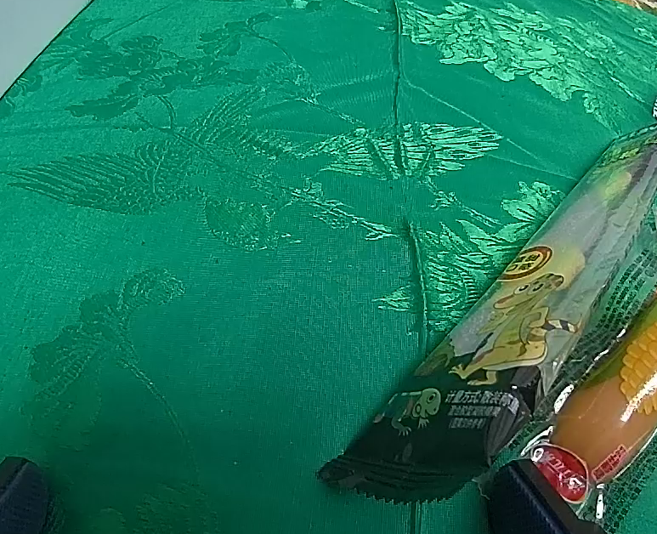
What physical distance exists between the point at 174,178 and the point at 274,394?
0.09 meters

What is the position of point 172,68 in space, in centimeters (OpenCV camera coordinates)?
(-6.9, -9.3, 22.4)

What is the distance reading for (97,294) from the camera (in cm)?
13.7

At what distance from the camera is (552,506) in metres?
0.09

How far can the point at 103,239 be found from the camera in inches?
5.95

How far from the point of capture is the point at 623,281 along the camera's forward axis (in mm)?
145

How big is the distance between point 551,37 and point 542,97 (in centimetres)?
9.6

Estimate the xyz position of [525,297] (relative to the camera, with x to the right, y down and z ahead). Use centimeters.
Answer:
(4.7, 0.6, 11.9)

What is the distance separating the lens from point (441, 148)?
19.6cm

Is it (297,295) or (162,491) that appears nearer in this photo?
(162,491)

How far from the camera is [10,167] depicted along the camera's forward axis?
17.2 centimetres

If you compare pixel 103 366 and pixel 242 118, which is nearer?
pixel 103 366

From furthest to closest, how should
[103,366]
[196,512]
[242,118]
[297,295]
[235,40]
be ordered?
1. [235,40]
2. [242,118]
3. [297,295]
4. [103,366]
5. [196,512]

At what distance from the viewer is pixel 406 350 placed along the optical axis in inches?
5.31

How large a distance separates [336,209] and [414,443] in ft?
0.28

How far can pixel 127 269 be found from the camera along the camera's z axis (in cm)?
14.4

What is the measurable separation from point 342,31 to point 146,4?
4.84 inches

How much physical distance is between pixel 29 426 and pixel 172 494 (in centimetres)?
4.1

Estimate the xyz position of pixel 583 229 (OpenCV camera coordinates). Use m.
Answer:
(0.071, -0.012, 0.135)

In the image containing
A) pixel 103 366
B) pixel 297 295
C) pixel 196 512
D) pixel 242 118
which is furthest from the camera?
pixel 242 118

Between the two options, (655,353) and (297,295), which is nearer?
(655,353)

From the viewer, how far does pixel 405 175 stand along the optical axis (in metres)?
0.18
